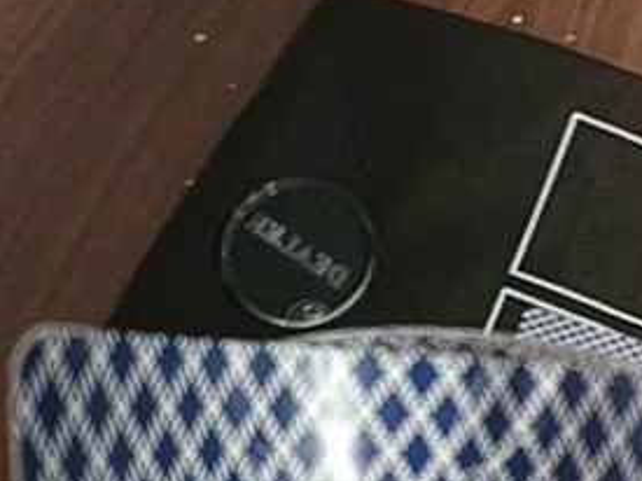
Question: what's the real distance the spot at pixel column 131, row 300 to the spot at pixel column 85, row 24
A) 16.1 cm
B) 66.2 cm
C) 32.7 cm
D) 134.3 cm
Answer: A

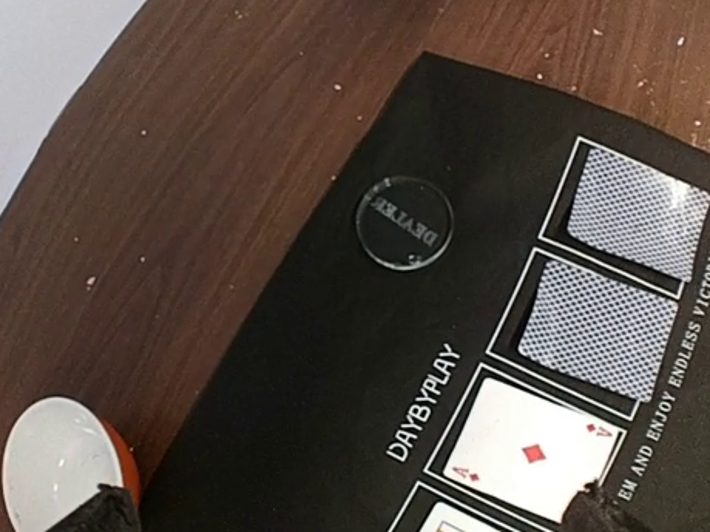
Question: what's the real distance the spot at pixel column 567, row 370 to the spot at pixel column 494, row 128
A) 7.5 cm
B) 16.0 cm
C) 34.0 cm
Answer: B

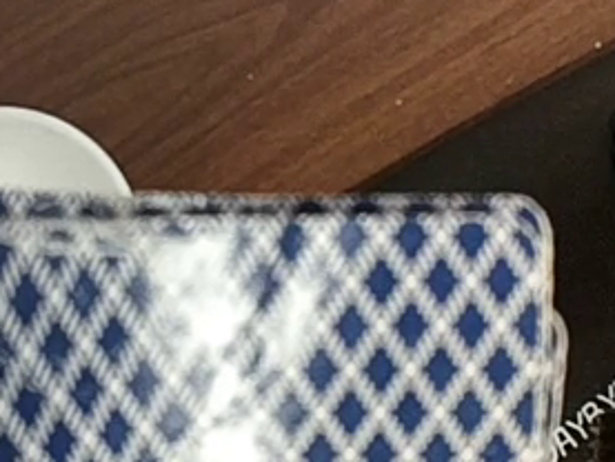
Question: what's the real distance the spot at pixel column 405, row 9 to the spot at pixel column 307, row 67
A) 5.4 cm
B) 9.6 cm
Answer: A

